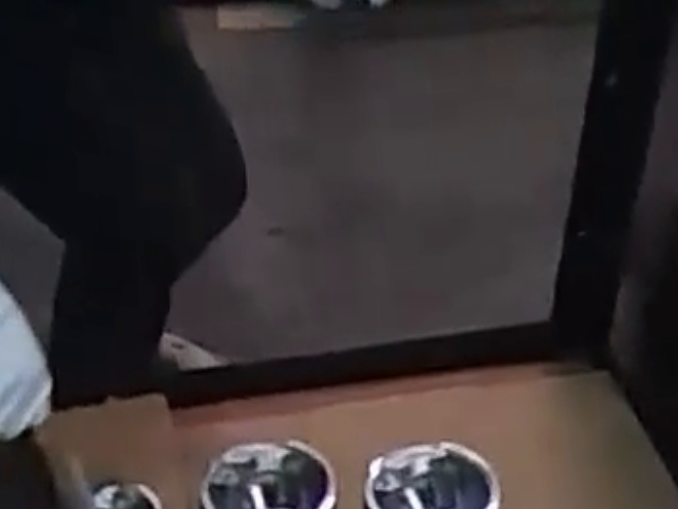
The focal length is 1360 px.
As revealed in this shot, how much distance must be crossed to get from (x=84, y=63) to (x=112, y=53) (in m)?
0.032

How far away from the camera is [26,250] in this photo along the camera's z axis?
1.369 metres

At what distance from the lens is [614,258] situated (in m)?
1.443

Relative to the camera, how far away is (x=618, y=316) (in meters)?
1.396

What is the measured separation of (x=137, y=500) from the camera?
114.5cm

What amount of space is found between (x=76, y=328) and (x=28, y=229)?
19.1cm

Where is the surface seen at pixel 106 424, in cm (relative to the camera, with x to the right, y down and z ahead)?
(-24.2, 17.7, 141.8)

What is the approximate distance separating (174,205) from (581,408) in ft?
1.475

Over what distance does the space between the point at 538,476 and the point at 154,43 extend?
0.602m

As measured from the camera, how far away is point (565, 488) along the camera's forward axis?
1373 mm

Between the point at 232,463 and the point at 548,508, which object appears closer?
the point at 232,463

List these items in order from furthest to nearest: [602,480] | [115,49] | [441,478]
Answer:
1. [602,480]
2. [441,478]
3. [115,49]

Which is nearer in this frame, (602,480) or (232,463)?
(232,463)

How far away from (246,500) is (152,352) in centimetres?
40.7

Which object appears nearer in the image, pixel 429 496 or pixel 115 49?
pixel 115 49

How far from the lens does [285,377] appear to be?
4.595ft

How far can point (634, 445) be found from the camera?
4.334 feet

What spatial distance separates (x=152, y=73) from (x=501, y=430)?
53.5cm

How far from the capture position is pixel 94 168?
125.9cm

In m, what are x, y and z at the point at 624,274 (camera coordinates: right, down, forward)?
(0.299, 0.021, 1.425)

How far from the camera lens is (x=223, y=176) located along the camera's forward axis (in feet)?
4.117

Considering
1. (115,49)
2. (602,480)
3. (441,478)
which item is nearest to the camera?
(115,49)

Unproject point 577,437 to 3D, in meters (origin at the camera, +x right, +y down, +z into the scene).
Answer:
(0.239, 0.183, 1.353)
